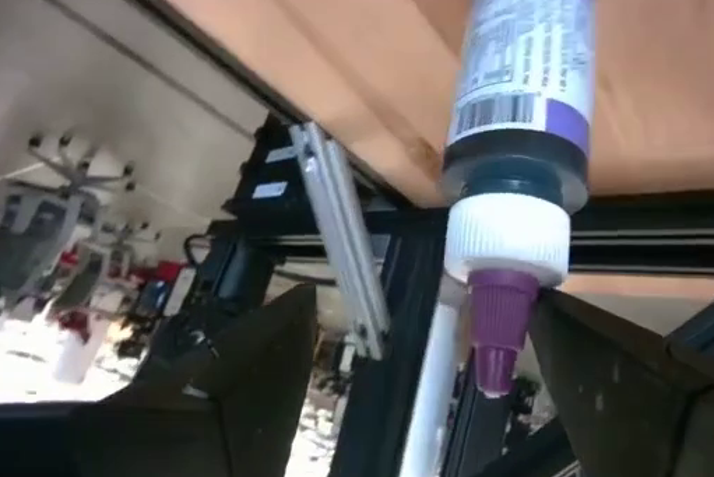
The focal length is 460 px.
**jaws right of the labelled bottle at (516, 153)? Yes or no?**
No

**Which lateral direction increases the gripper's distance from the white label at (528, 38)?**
Left

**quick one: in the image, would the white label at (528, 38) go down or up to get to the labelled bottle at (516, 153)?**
Down

